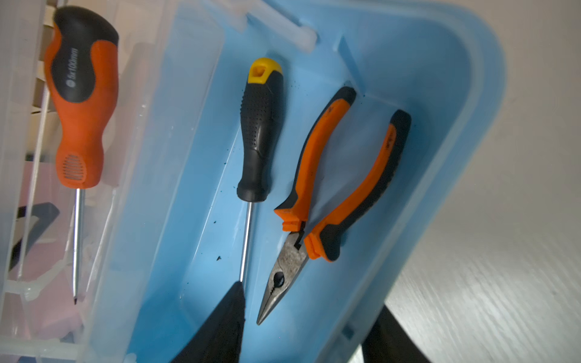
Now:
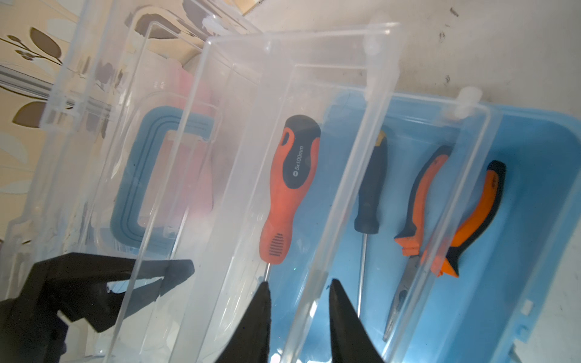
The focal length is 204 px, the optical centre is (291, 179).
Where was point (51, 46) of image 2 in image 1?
out of view
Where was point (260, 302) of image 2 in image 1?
on the gripper
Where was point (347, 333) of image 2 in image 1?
on the gripper
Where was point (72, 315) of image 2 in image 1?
out of view
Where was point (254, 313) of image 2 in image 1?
on the gripper
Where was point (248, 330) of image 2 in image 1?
on the gripper
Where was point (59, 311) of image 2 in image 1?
out of view
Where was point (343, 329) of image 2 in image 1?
on the gripper
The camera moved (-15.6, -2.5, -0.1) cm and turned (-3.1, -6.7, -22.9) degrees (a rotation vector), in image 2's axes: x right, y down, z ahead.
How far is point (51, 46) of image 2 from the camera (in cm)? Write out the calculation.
Same point in image 1: out of view, so can't triangulate
Estimated depth: about 48.0 cm
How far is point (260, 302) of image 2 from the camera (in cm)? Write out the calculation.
Same point in image 1: it moves with the camera, so can't triangulate
Estimated depth: about 8.0 cm
